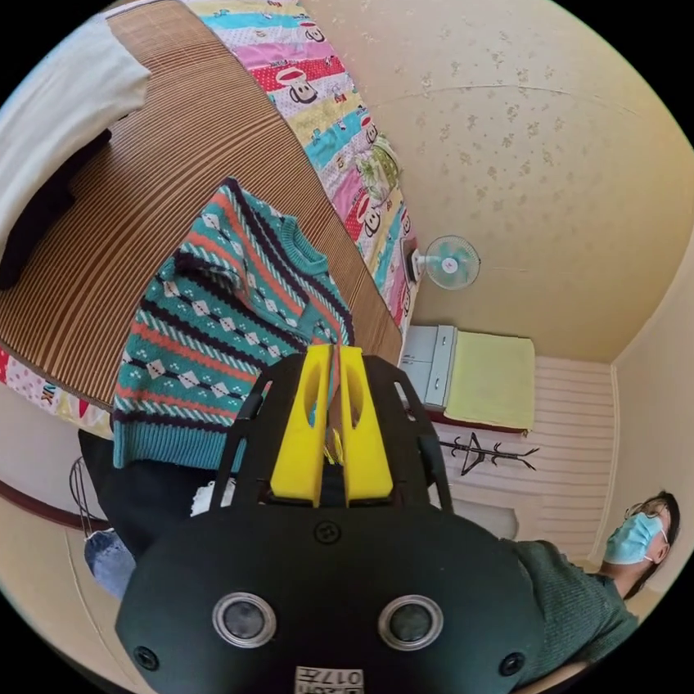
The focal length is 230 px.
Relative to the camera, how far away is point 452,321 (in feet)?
7.537

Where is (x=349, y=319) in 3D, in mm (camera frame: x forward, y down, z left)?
(734, -89, -10)

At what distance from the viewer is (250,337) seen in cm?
46.3

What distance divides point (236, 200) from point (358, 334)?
0.650 meters

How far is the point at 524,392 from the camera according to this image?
1894 millimetres

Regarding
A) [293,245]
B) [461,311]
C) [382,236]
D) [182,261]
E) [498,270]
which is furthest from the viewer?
[461,311]

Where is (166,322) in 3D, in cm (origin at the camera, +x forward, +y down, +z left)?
(29.4, -4.0, 28.5)

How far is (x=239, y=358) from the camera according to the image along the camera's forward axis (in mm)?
438

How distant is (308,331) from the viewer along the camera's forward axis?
0.608 m

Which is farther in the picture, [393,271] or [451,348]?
[451,348]

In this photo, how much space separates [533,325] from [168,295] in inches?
103.48

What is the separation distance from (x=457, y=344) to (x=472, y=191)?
161.3 centimetres

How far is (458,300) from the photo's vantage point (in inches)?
78.16

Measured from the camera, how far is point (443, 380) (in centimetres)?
210.0

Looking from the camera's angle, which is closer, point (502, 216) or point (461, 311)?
point (502, 216)

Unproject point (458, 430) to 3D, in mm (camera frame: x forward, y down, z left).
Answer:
(2179, 878, -1192)

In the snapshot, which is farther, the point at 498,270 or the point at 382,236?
the point at 498,270

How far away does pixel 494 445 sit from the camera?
1.977m

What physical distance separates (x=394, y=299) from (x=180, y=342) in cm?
108.4

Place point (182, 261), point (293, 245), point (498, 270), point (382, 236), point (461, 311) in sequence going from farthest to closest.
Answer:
point (461, 311), point (498, 270), point (382, 236), point (293, 245), point (182, 261)

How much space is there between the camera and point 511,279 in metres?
1.503

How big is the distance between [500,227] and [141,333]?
1.759 m

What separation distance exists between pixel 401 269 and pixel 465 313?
1.171m
